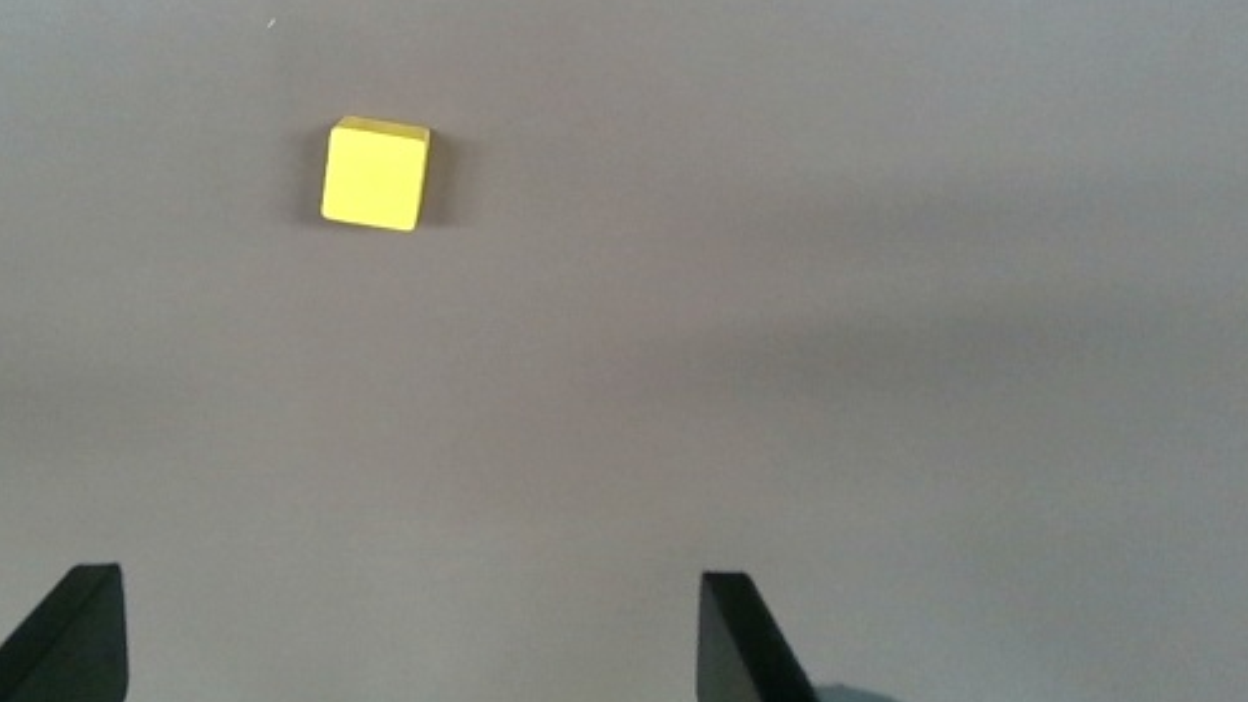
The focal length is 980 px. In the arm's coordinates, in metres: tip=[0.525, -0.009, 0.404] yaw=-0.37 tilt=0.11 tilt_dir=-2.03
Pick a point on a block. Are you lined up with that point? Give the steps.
Block: pixel (375, 155)
Spot straight below the gripper: (466, 189)
Offset right in the picture ≈ -0.046 m
Offset up in the picture ≈ 0.027 m
Picture right, in the arm's axes = (cos(yaw), sin(yaw)) = (cos(-0.37), sin(-0.37)) = (0.932, -0.362)
Picture up, in the arm's axes = (-sin(yaw), cos(yaw)) = (0.362, 0.932)
Move = offset right · picture right + offset up · picture up = -0.046 · (0.932, -0.362) + 0.027 · (0.362, 0.932) = (-0.033, 0.042) m
New position = tip + move = (0.525, -0.009) + (-0.033, 0.042) = (0.492, 0.033) m
Length of the move = √((-0.033)² + 0.042²) = 0.053 m
Lined up (within 0.02 m)? 0.053 ≥ 0.02, so no
